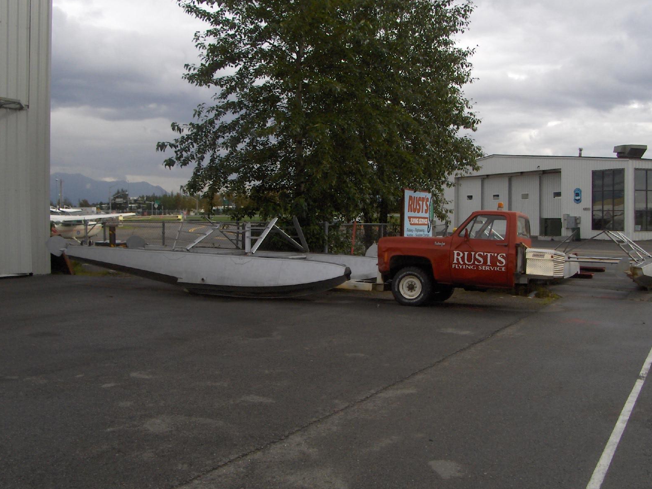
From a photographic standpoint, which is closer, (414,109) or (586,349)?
(586,349)

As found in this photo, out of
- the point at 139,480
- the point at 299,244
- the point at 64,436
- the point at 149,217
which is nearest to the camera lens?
the point at 139,480

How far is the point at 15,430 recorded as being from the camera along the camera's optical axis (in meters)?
4.63

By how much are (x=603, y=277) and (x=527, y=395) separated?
13695 mm

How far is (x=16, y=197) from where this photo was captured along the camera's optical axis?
15309 millimetres

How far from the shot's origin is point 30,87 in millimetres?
15641

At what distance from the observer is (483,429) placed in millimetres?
4917

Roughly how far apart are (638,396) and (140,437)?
4726mm

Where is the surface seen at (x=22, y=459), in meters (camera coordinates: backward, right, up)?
(-4.09, -2.12, -1.50)

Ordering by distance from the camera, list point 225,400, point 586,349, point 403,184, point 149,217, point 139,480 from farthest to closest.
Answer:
point 149,217, point 403,184, point 586,349, point 225,400, point 139,480

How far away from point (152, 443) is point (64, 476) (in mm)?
721

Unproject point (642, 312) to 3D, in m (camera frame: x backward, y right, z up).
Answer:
(-11.55, 6.07, -1.30)

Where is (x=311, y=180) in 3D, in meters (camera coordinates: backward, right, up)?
(-16.13, -0.41, 1.75)

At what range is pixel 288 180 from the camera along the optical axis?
16611 mm

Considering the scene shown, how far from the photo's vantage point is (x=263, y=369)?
6.69m

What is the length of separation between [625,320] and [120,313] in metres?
8.83

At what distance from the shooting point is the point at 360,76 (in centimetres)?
1617

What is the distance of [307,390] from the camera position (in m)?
5.92

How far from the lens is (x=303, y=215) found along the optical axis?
638 inches

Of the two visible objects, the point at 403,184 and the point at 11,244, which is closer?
the point at 11,244

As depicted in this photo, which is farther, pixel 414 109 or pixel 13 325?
pixel 414 109

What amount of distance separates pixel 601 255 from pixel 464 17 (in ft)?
39.8

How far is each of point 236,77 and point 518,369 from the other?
12132 mm
